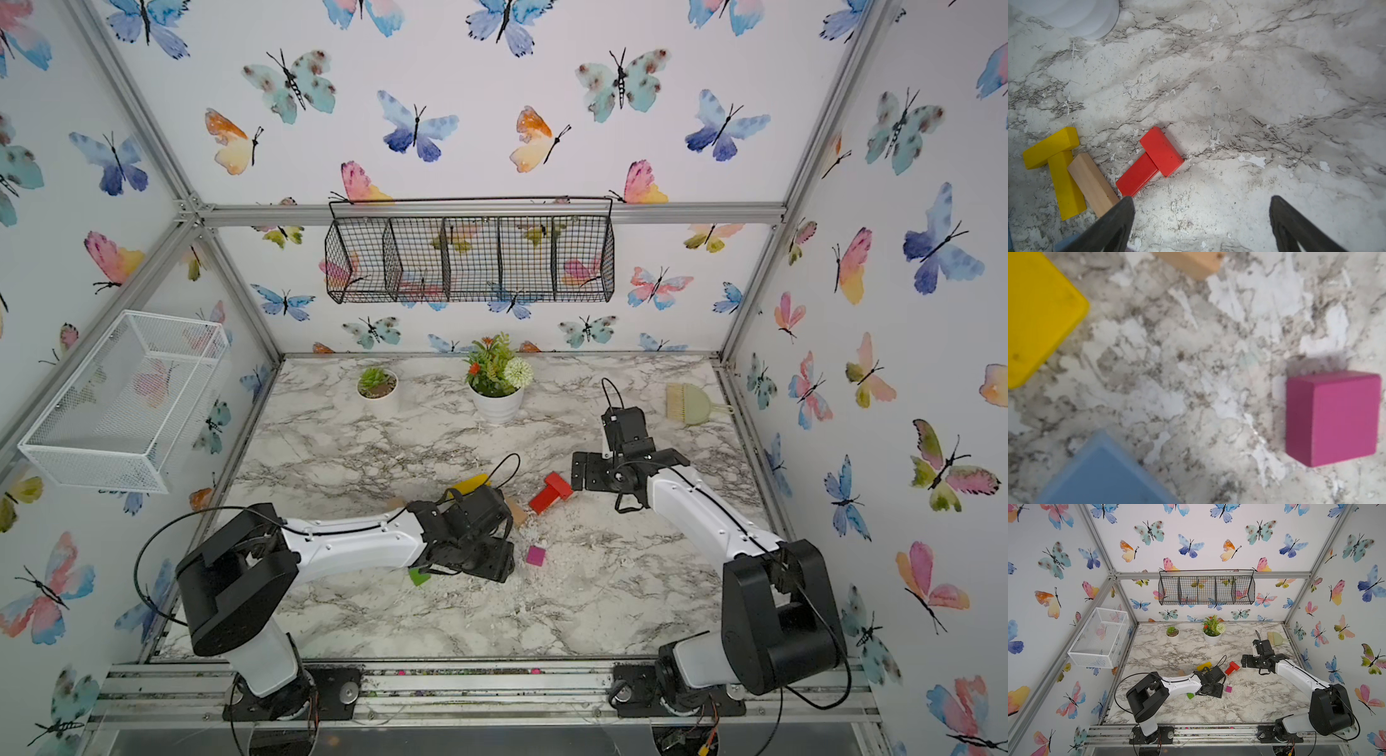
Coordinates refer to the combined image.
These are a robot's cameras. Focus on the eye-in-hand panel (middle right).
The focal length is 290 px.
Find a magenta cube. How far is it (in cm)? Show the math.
Location: (1334, 418)
Endpoints: (1286, 419), (1378, 419)
Apparent span = 1378 - 1286 = 92 px
Real span ≈ 3.3 cm
Distance = focal length * real span / apparent span = 290 * 3.3 / 92 = 10.4 cm
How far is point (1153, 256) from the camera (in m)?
0.09
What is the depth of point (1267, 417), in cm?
11.5
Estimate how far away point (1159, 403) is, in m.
0.10
